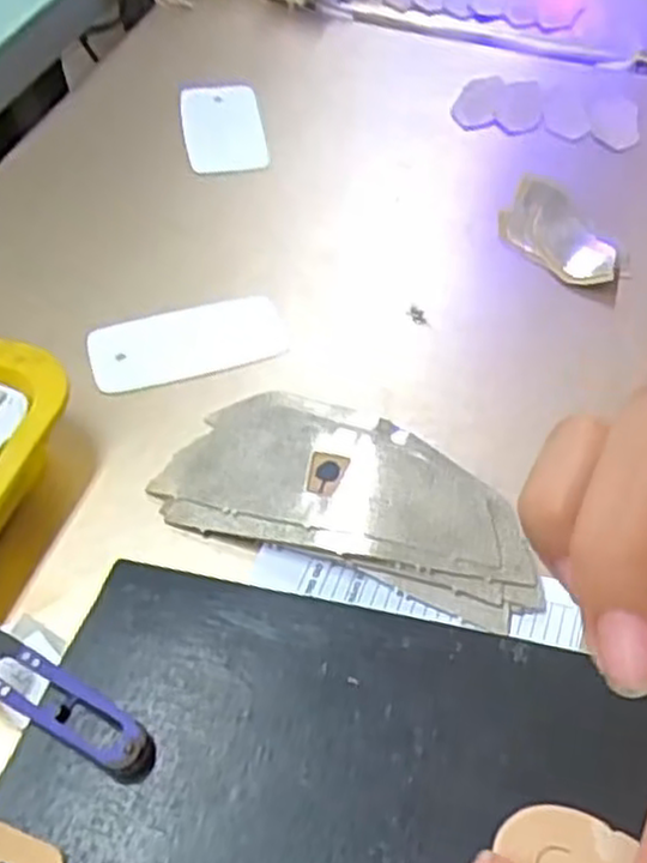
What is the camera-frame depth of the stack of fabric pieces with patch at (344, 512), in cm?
42.4
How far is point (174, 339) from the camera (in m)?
0.491
